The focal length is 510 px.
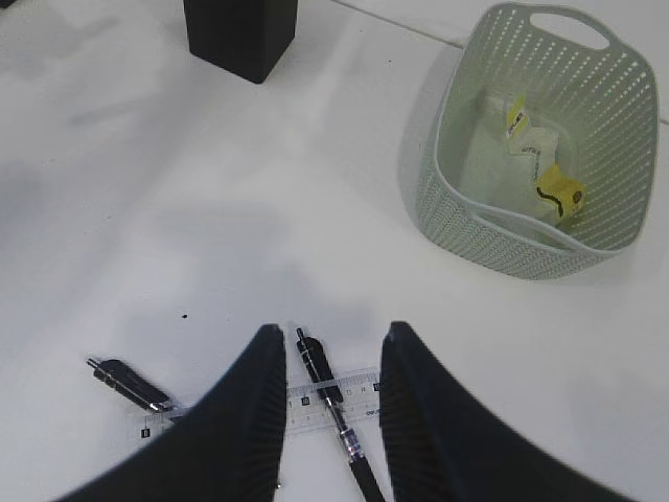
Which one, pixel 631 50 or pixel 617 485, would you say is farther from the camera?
pixel 631 50

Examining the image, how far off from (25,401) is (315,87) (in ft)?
1.089

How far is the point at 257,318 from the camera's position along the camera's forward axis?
0.370 metres

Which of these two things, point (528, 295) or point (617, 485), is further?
point (528, 295)

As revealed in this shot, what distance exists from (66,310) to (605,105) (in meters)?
0.463

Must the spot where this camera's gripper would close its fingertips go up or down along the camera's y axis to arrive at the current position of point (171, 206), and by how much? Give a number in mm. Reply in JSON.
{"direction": "up", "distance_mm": 44}

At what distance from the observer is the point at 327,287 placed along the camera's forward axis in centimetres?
38.8

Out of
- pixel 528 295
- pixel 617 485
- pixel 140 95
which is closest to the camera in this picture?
pixel 617 485

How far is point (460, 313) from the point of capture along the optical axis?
0.393m

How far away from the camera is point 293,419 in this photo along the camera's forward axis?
1.100ft

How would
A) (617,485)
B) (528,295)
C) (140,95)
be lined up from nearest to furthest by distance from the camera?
(617,485), (528,295), (140,95)

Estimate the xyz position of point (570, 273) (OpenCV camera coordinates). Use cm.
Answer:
(16.9, 3.1, 37.3)

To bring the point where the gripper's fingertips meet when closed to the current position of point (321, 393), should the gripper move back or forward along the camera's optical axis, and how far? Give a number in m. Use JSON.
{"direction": "forward", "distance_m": 0.221}

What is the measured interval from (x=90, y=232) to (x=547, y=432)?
1.174ft

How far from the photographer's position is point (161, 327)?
35.7cm

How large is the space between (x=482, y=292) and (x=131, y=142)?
1.006ft

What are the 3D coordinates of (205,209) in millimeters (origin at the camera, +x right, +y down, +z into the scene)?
(-103, -16, 403)

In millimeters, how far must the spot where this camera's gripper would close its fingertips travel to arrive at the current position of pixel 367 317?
265

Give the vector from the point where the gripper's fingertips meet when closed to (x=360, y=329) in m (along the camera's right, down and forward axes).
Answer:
(0.019, 0.047, 0.255)

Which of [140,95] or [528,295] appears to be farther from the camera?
[140,95]

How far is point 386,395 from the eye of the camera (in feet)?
0.363

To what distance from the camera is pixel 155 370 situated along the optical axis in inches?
13.56

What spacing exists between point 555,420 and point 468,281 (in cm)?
11.4

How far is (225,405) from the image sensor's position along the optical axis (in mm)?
82

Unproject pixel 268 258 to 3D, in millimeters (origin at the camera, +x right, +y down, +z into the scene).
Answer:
(-52, 22, 391)

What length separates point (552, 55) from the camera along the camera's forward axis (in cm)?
45.7

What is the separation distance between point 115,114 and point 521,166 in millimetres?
354
